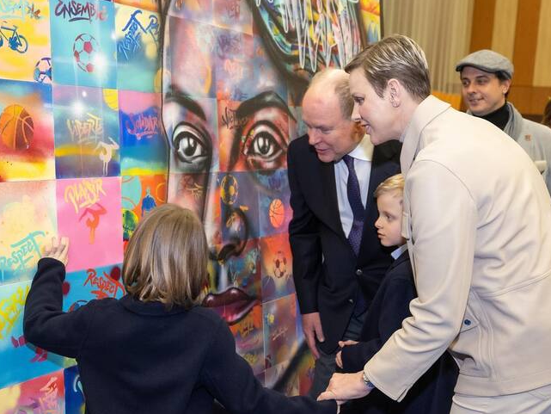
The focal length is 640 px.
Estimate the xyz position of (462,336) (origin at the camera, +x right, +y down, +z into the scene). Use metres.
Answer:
(0.48, 0.34, 1.65)

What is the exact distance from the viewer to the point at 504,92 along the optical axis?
11.5 ft

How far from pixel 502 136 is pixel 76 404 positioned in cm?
148

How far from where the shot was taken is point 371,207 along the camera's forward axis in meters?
2.38

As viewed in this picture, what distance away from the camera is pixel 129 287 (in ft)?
5.08

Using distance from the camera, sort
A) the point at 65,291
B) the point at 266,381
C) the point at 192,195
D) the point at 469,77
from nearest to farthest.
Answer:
the point at 65,291 → the point at 192,195 → the point at 266,381 → the point at 469,77

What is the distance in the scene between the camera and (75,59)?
73.9 inches

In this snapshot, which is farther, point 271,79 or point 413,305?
point 271,79

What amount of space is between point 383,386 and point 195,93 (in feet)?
4.12

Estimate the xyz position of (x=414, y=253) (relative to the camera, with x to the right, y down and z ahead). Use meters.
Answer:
(0.34, 0.11, 1.54)

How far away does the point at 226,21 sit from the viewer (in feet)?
8.10

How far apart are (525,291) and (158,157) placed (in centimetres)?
126

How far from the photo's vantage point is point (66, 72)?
1852 millimetres

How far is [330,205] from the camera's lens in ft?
8.24

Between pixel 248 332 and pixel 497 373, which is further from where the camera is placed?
pixel 248 332

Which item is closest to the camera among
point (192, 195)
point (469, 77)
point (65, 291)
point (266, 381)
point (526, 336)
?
point (526, 336)

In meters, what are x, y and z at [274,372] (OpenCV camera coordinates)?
(0.00, 0.75, 2.89)

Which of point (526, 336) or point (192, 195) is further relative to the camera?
point (192, 195)

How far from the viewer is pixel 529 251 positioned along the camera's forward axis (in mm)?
1519

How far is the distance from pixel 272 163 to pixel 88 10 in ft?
3.66

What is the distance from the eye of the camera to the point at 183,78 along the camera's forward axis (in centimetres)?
227

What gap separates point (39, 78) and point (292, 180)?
3.81ft

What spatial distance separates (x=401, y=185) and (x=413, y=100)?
18.1 inches
